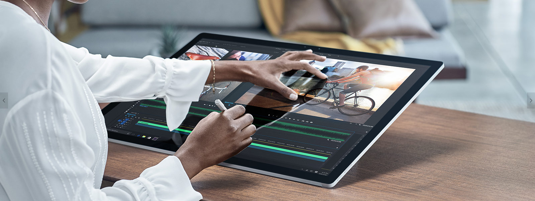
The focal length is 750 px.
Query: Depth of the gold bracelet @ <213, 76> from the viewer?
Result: 5.4 ft
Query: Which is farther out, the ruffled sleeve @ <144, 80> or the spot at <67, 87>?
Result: the ruffled sleeve @ <144, 80>
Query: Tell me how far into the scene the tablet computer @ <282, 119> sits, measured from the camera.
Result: 5.1 ft
